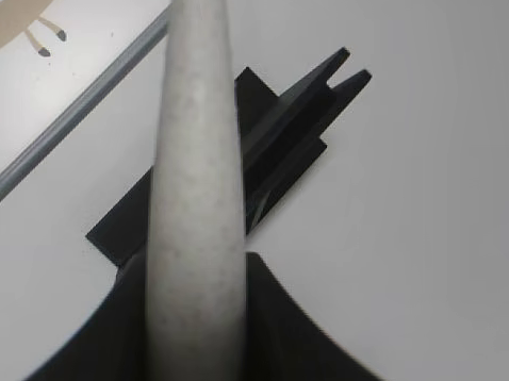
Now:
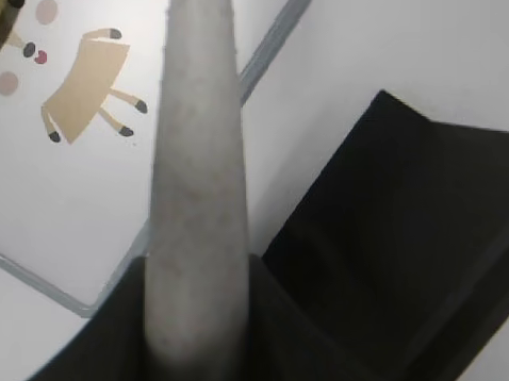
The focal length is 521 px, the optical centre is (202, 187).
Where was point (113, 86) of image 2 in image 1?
[41, 14]
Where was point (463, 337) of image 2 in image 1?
[270, 160]
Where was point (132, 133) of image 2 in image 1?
[49, 55]
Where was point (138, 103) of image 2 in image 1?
[60, 32]
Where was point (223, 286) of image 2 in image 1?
moved
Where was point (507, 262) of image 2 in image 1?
[302, 111]
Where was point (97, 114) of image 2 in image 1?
[22, 33]
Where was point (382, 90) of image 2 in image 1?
[248, 67]
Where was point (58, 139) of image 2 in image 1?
out of view
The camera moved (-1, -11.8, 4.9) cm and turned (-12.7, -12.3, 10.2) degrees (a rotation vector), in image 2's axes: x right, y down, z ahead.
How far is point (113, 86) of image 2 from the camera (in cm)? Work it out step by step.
In image 1: (41, 14)
Lens distortion: small
With the camera's turn undone = (41, 14) rotated by (12.7, 12.3, -10.2) degrees = (108, -89)
Shift in y = -89 − 86 = -175 px
Pixels from centre = -89 − 187 = -276 px
Depth = (focal length × move down − pixels from centre × move ahead) / shift = (521 × (-11.8) − (-276) × 4.9) / (-175) = (-6147.8 − (-1352.4)) / (-175) = -4795.4 / (-175) = 27.4 cm
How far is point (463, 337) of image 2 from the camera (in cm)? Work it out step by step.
In image 1: (270, 160)
Lens distortion: small
With the camera's turn undone = (270, 160) rotated by (12.7, 12.3, -10.2) degrees = (377, 13)
Shift in y = 13 − 337 = -324 px
Pixels from centre = 13 − 187 = -174 px
Depth = (focal length × move down − pixels from centre × move ahead) / shift = (521 × (-11.8) − (-174) × 4.9) / (-324) = (-6147.8 − (-852.6)) / (-324) = -5295.2 / (-324) = 16.3 cm
